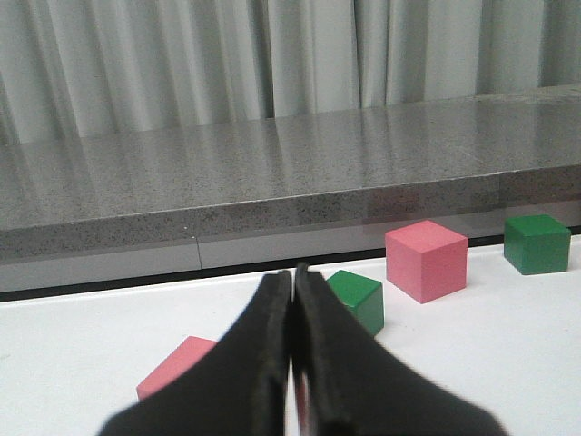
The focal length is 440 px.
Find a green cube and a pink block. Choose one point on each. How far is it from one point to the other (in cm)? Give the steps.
Green cube: at (537, 241), depth ≈ 47.9 cm
Pink block: at (427, 253), depth ≈ 44.9 cm
Difference across the image ≈ 12.7 cm
Depth difference = 47.9 - 44.9 = 3.0 cm
Straight-line distance = √(difference across the image² + depth difference²) = √(12.7² + 3.0²) = 13.0 cm
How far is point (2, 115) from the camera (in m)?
1.12
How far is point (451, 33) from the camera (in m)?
1.12
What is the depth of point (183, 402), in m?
0.06
